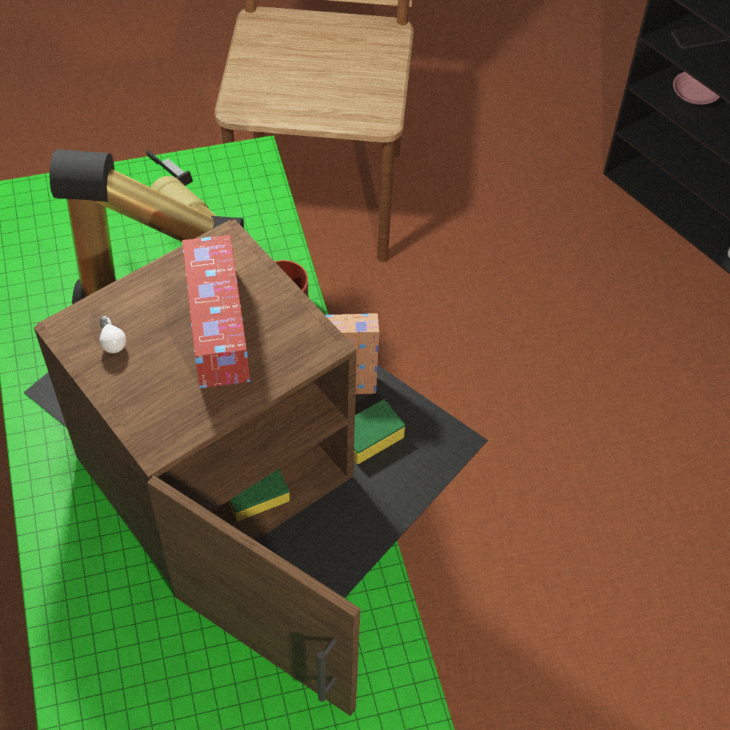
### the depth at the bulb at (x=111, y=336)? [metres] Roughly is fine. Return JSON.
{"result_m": 1.7}

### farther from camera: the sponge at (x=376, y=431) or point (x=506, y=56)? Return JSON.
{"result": "point (x=506, y=56)"}

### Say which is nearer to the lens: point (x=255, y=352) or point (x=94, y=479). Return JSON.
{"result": "point (x=255, y=352)"}

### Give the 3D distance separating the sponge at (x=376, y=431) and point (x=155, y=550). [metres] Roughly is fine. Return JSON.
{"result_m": 0.4}

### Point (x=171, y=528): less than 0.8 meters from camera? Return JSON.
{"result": false}

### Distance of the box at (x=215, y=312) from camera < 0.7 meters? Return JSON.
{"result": false}

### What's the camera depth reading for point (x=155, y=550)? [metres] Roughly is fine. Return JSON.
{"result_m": 1.9}

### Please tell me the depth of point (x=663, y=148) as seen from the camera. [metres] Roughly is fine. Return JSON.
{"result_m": 3.2}

